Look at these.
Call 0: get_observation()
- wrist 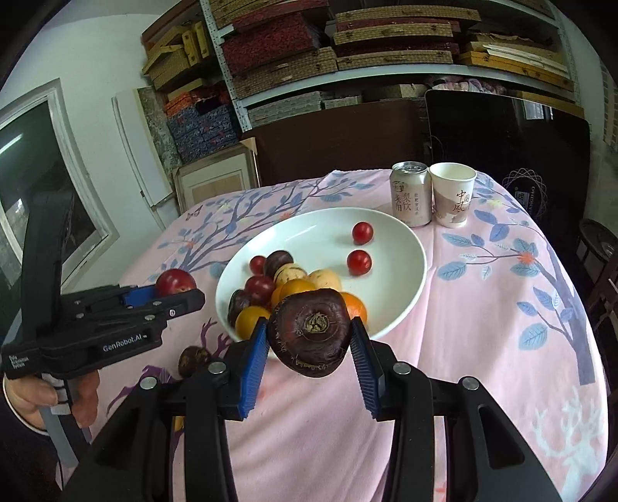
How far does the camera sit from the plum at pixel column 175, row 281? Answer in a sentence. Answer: The camera depth at the plum at pixel column 175, row 281 is 180 millimeters.
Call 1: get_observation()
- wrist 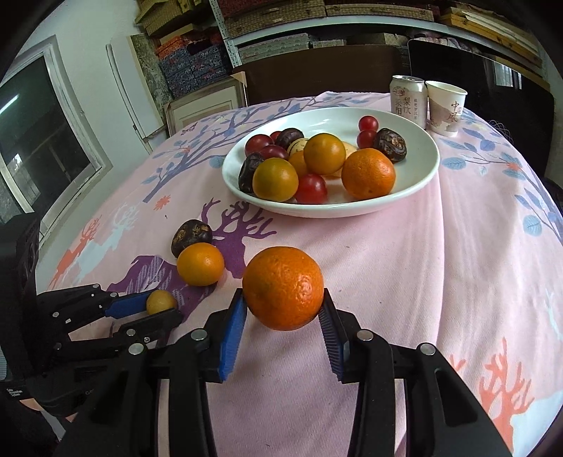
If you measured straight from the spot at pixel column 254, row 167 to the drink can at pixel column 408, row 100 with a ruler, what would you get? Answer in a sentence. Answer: The distance separating the spot at pixel column 254, row 167 and the drink can at pixel column 408, row 100 is roughly 264 millimeters.
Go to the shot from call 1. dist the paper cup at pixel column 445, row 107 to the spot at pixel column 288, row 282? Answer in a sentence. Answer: Taking depth into account, the paper cup at pixel column 445, row 107 and the spot at pixel column 288, row 282 are 344 millimeters apart.
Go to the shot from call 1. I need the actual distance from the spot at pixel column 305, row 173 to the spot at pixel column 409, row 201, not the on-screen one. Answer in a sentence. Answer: The direct distance between the spot at pixel column 305, row 173 and the spot at pixel column 409, row 201 works out to 104 millimeters.
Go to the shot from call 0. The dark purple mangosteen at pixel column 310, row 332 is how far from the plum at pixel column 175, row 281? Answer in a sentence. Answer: A string stretched from the plum at pixel column 175, row 281 to the dark purple mangosteen at pixel column 310, row 332 would measure 139 millimeters.
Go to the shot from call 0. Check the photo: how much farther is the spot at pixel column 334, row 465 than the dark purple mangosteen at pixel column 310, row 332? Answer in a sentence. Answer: The depth of the spot at pixel column 334, row 465 minus the depth of the dark purple mangosteen at pixel column 310, row 332 comes out to 28 millimeters.
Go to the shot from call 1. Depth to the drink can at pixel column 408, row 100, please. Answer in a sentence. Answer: The distance from the camera to the drink can at pixel column 408, row 100 comes out to 235 millimeters.
